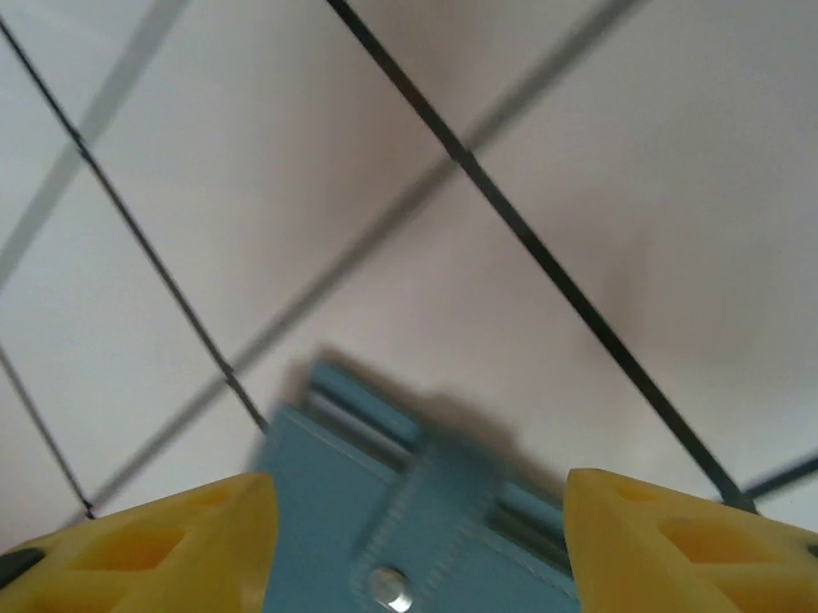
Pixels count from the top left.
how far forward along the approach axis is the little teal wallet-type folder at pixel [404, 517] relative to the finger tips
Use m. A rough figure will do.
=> roughly 0.03 m
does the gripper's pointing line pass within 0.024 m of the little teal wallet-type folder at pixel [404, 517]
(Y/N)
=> N
